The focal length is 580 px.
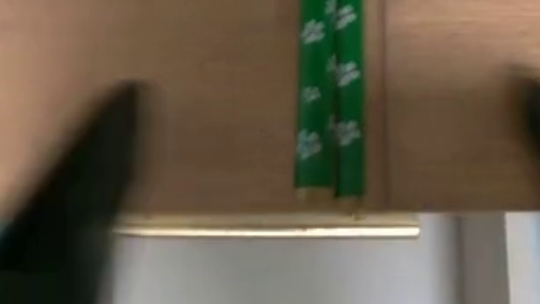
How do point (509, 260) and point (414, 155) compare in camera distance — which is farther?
point (509, 260)

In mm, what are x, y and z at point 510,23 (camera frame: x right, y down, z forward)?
(63, -34, 146)

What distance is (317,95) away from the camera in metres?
0.13

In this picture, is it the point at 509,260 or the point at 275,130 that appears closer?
the point at 275,130

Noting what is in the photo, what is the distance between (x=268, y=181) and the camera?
0.15 m

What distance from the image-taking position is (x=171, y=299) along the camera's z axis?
58.7 cm

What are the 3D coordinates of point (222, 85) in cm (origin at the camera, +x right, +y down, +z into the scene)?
(-1.3, -1.8, 15.2)

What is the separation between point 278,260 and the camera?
1.908 feet

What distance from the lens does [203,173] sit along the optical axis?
15.0cm

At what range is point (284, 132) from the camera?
0.490 ft

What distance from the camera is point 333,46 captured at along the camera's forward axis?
132mm

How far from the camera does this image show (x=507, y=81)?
0.14 meters

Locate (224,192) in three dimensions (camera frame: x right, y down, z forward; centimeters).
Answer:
(-1.2, 1.0, 14.9)

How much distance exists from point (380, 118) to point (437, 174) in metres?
0.02

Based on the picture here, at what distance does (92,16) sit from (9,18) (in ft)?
0.07

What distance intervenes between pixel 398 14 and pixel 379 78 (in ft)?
0.06

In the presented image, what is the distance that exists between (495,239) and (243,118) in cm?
36.1

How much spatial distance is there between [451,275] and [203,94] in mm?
471

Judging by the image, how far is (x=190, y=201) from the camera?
14.9 cm

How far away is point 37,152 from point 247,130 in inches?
2.19
